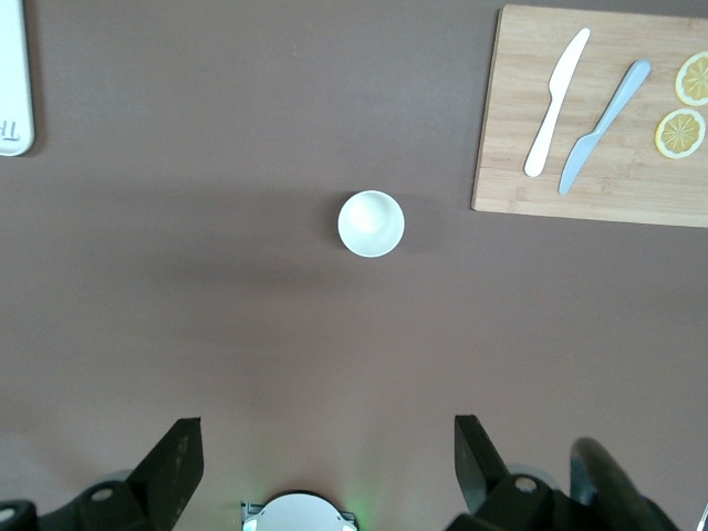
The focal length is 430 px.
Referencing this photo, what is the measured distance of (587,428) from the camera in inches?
26.06

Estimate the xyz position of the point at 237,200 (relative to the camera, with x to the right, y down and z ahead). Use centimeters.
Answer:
(-15.7, -8.8, 56.3)

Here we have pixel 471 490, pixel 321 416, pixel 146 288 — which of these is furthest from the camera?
pixel 321 416

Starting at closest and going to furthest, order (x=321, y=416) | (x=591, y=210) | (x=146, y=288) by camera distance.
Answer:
(x=591, y=210), (x=146, y=288), (x=321, y=416)

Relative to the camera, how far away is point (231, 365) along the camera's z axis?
630mm

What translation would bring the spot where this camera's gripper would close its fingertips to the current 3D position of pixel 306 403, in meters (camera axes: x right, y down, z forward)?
(-0.064, 0.146, 0.484)

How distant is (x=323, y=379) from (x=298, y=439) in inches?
4.50

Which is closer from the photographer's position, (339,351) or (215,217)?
(215,217)

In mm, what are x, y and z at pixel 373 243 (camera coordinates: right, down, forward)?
(21, -28, 524)

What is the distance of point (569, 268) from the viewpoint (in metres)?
0.589

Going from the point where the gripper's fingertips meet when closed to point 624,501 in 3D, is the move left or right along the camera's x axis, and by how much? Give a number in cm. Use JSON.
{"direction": "right", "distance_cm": 7.0}

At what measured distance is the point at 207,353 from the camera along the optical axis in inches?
24.60

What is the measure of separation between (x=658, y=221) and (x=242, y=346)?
596 millimetres

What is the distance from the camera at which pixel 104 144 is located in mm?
542

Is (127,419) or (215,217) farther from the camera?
(127,419)

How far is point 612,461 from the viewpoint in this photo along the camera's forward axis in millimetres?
104

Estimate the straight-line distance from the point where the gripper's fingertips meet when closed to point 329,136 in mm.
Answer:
440

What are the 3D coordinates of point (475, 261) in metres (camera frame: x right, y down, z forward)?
(0.163, -0.008, 0.587)

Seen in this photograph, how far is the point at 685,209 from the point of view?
1.832 ft

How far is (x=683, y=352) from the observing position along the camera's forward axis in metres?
0.625

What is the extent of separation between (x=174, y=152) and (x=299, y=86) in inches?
7.10

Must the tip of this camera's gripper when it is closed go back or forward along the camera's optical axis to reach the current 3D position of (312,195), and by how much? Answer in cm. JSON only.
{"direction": "forward", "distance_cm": 39.9}

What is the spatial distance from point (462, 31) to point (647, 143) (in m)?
0.271

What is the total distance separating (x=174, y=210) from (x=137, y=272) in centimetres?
10.6

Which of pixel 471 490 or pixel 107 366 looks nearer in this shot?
pixel 471 490

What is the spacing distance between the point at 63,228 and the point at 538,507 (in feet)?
2.148

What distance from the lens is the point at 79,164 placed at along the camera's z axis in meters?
0.549
